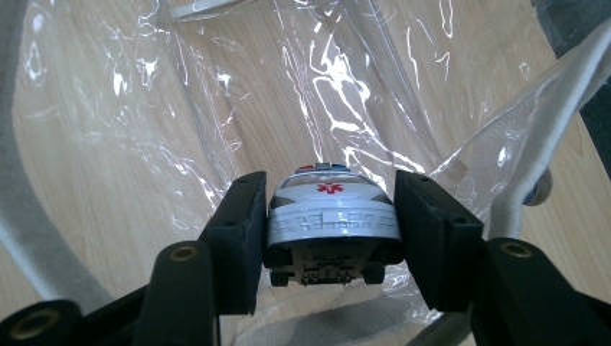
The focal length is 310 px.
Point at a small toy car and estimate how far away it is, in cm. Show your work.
Position in the image: (333, 238)
Edges: (269, 225), (397, 222)
Size in pixels = √((397 − 269)² + (225 − 222)²) = 128 px
Actual size ≈ 3.7 cm
Depth = focal length × actual size / size in pixels = 310 × 3.7 / 128 = 9.0 cm
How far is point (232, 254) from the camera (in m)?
0.07
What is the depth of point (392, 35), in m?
0.29
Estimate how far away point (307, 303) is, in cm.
26.2
